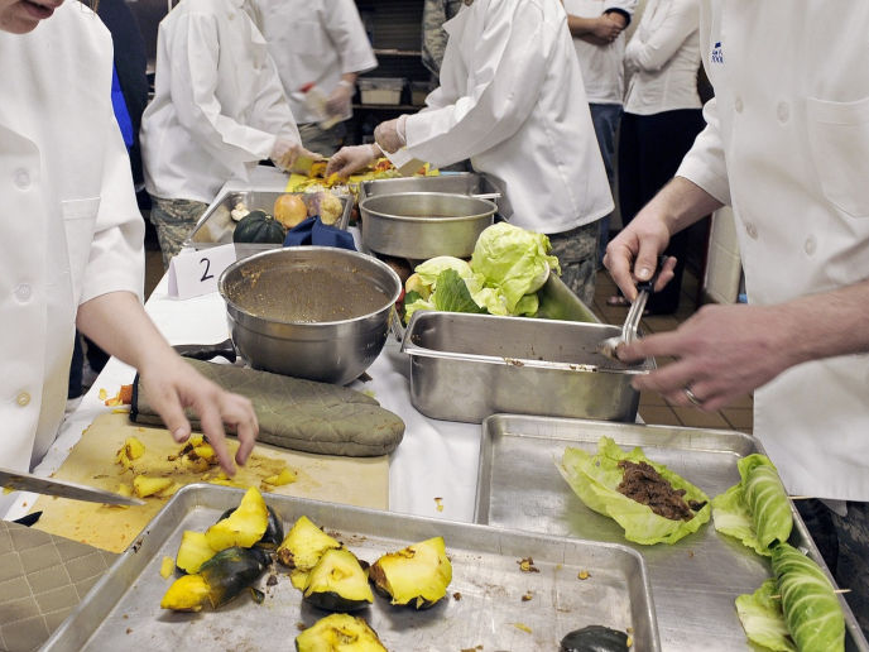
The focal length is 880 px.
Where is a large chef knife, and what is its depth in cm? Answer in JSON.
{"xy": [15, 479], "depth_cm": 95.2}
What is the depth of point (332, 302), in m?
1.525
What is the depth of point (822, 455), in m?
1.160
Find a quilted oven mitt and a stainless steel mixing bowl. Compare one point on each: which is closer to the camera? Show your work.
Quilted oven mitt: pixel (298, 413), depth: about 126.1 cm
Stainless steel mixing bowl: pixel (310, 311), depth: about 152.4 cm
Comparison: 126.1 < 152.4
Closer: quilted oven mitt
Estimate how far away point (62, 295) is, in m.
1.222
